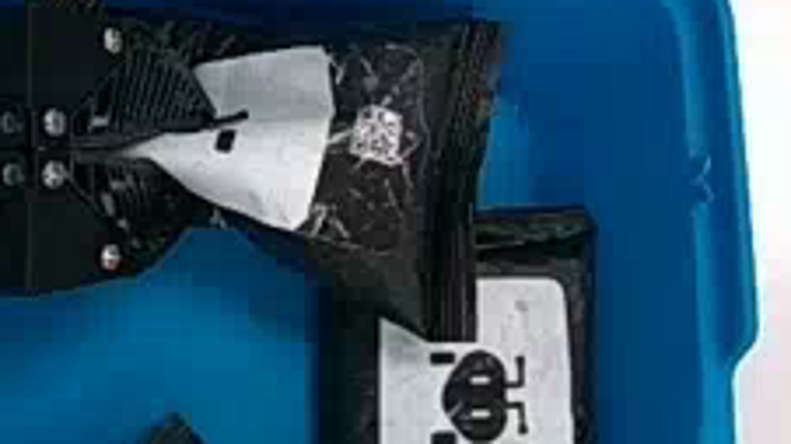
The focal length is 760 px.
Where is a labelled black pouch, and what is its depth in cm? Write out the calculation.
Location: (334, 169)
Endpoints: (131, 150), (476, 181)
Span in the image = √((476 − 131)² + (181 − 150)²) = 346 px
Physical span ≈ 8.9 cm
Depth = focal length × physical span ÷ span in the image = 760 × 8.9 ÷ 346 = 19.5 cm
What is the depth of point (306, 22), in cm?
21.7
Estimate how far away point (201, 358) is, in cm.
21.0
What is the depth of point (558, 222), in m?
0.249
